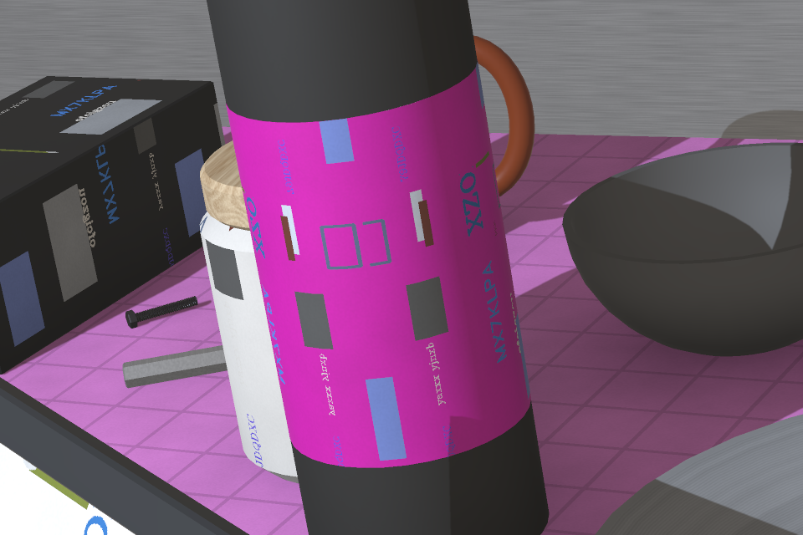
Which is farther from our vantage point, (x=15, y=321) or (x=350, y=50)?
(x=15, y=321)

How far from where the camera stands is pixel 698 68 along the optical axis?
1385mm

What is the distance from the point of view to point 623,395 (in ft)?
3.241

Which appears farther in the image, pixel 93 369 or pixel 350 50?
pixel 93 369

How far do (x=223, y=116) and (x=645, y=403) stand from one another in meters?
0.602

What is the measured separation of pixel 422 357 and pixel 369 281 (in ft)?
0.095

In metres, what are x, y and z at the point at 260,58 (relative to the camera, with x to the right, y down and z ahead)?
(-0.040, -0.060, 0.829)

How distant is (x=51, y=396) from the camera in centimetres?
107.2

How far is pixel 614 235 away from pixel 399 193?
0.743 ft

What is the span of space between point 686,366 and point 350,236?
20.3cm

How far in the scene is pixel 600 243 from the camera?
1.041 metres

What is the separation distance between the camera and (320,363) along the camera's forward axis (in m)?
0.861

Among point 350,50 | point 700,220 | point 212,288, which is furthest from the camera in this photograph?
point 700,220

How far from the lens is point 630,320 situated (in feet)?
3.263

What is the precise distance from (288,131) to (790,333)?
231 mm

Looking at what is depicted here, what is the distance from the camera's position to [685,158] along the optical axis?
1.062m

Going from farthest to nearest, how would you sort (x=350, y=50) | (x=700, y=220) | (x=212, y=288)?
1. (x=700, y=220)
2. (x=212, y=288)
3. (x=350, y=50)

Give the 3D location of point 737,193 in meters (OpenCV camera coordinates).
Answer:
(0.124, -0.027, 1.064)

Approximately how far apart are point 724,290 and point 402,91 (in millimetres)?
181

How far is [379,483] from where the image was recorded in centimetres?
86.9

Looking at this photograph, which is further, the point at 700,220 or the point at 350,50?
the point at 700,220

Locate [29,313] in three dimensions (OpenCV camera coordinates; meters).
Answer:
(-0.143, 0.018, 1.111)

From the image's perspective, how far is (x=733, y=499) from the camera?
2.851ft
